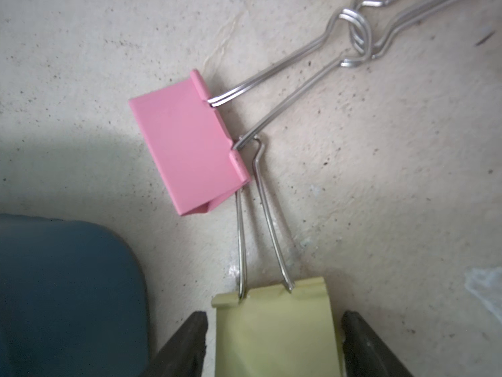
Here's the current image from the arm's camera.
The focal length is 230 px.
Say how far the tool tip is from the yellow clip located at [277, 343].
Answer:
7 mm
